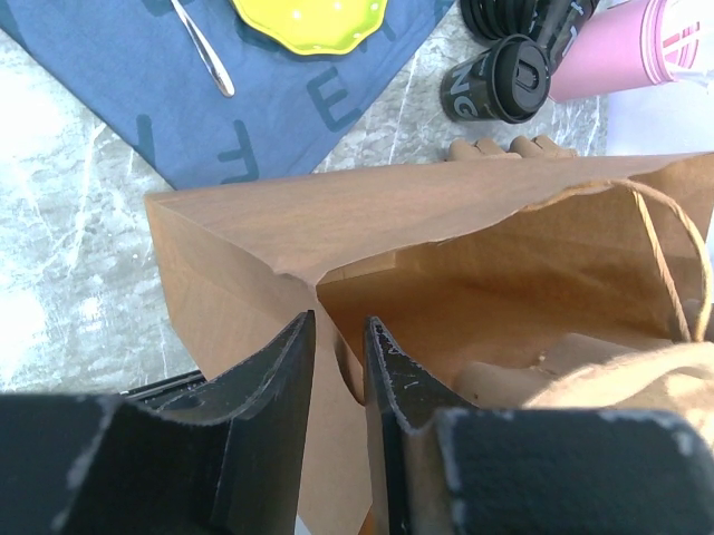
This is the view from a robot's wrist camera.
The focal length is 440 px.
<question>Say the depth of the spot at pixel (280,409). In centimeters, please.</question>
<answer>Approximately 9.4 cm.</answer>
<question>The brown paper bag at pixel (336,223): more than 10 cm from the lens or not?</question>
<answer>Yes.</answer>
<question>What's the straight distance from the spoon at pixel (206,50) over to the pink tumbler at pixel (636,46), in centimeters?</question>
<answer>Approximately 48.8 cm.</answer>
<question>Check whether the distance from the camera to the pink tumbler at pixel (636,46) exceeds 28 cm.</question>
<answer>Yes.</answer>
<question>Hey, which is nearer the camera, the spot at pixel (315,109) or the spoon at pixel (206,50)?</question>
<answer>The spoon at pixel (206,50).</answer>
